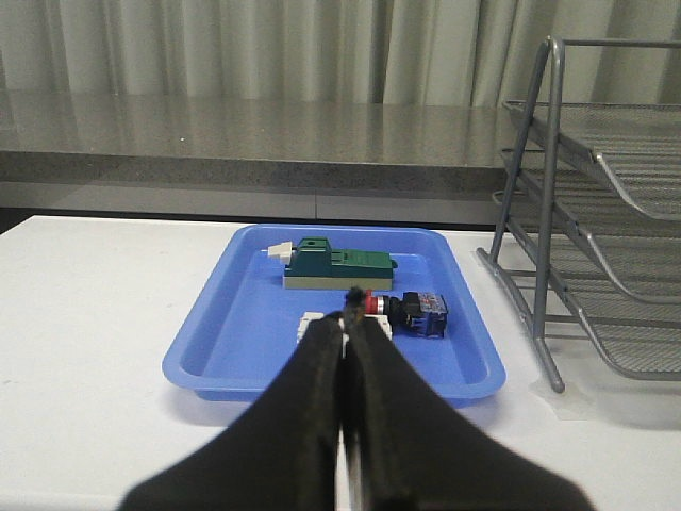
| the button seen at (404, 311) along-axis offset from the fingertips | 32.5 cm. |
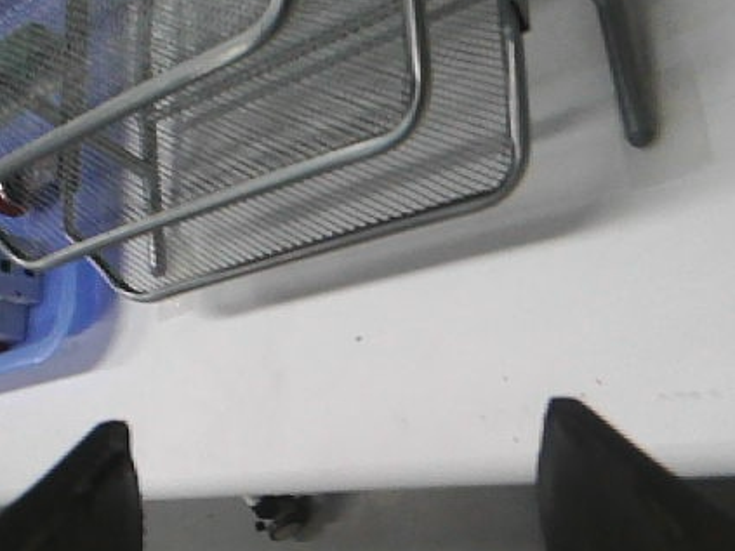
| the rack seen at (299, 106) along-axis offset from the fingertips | 29.5 cm. |
